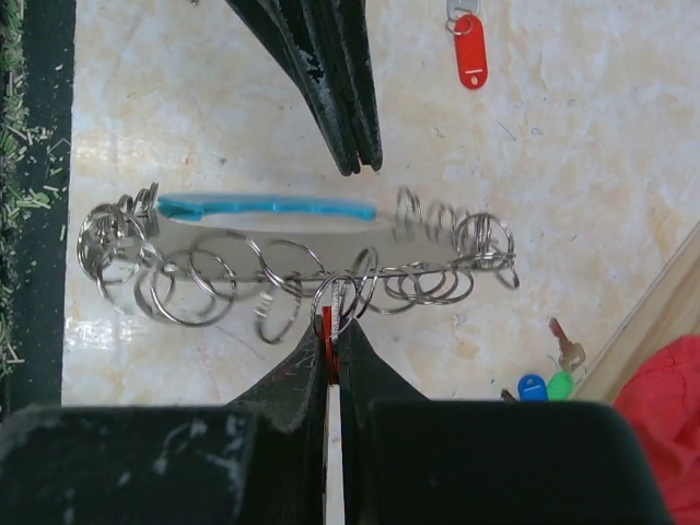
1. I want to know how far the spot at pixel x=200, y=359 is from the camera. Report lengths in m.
about 0.281 m
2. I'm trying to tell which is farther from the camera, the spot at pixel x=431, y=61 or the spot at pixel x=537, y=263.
the spot at pixel x=537, y=263
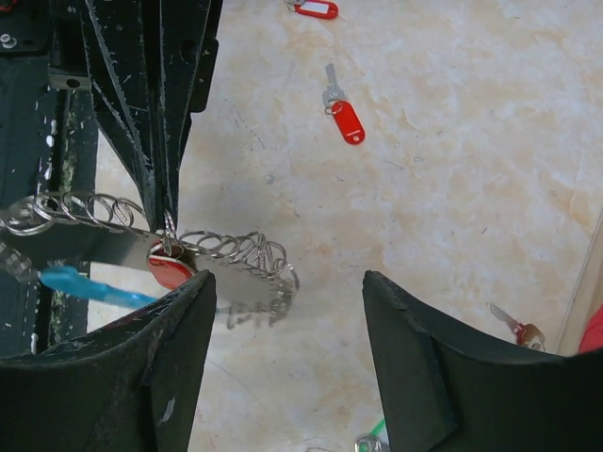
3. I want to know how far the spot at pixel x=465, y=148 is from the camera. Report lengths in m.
about 0.363 m
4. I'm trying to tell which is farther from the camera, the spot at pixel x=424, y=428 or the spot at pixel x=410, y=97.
the spot at pixel x=410, y=97
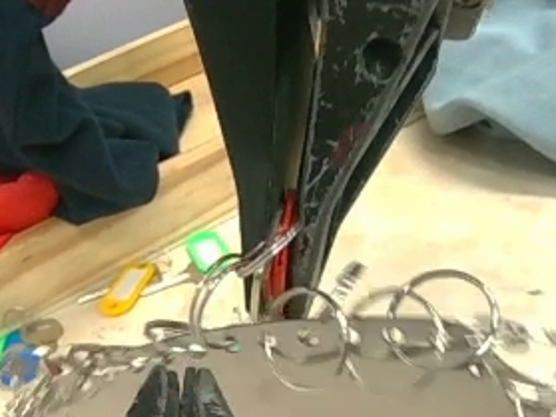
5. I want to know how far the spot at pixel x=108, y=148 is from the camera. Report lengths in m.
about 0.403 m
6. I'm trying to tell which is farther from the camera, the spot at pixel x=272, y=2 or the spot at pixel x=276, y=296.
the spot at pixel x=276, y=296
